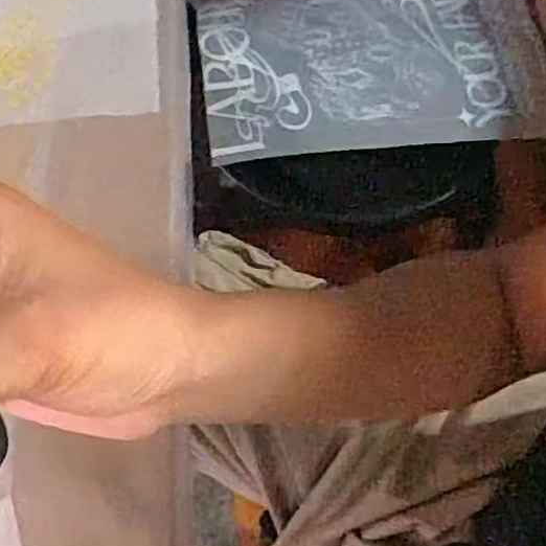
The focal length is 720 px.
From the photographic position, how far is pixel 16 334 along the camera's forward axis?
189mm

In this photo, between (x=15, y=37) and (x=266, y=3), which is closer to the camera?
(x=15, y=37)

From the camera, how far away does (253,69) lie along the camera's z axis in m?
0.85

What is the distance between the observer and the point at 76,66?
1.495 ft

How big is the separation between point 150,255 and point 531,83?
0.58 m

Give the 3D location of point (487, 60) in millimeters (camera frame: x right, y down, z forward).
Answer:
(258, -255, 853)

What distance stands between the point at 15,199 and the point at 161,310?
0.188 ft

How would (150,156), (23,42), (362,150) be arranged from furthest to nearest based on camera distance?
(362,150), (23,42), (150,156)

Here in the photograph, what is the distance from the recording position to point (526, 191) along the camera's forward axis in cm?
82.7

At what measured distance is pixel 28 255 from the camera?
211 mm

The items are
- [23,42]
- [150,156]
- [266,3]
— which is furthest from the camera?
[266,3]

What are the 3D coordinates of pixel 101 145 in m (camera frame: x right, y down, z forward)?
(-0.103, -0.077, 0.429)

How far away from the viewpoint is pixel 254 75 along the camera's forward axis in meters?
0.84

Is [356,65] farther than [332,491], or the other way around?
[356,65]

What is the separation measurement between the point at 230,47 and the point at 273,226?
0.749 feet

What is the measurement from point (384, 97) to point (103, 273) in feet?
2.19

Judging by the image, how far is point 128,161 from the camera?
16.75 inches

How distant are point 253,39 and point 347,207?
0.24 m

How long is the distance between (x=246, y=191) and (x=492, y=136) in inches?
11.30

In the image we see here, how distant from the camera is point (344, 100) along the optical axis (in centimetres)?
82.8

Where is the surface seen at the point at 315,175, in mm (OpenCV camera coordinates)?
(48, -112, 815)

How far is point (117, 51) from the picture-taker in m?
0.46

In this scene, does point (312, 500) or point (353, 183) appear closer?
point (312, 500)
